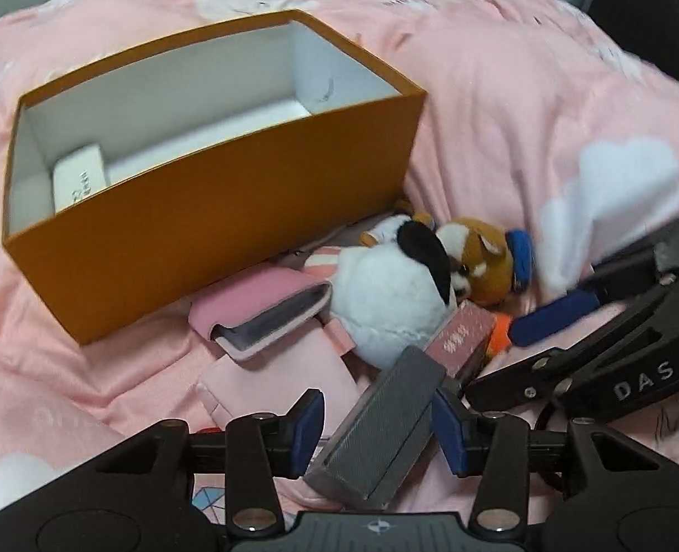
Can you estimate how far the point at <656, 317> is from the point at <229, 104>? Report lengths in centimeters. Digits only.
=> 43.8
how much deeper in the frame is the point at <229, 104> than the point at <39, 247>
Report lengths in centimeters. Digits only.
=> 23.2
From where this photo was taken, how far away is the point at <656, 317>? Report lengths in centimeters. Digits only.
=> 10.5
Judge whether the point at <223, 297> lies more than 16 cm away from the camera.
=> yes
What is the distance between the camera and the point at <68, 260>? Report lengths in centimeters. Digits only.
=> 21.1
